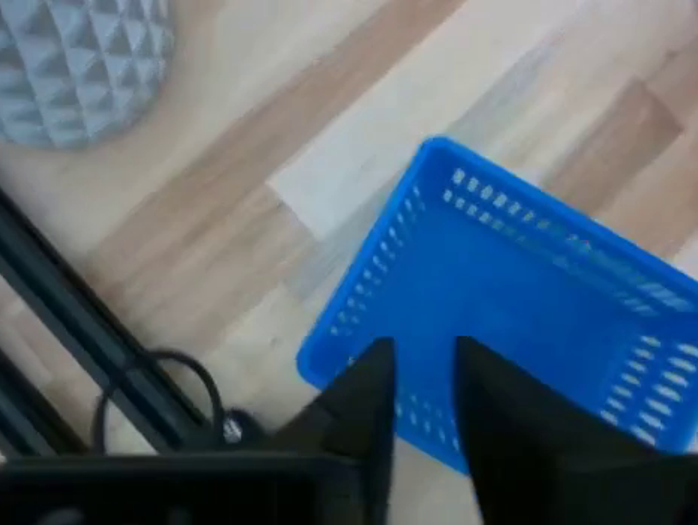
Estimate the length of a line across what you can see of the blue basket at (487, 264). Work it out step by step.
Actual size: about 15.4 cm
Opposite edges: (362, 249), (690, 442)
Size in pixels = sqrt((690 - 362)^2 + (442 - 249)^2) = 381 px
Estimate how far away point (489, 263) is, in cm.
25.1
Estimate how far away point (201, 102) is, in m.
0.26
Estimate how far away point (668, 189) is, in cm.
25.6
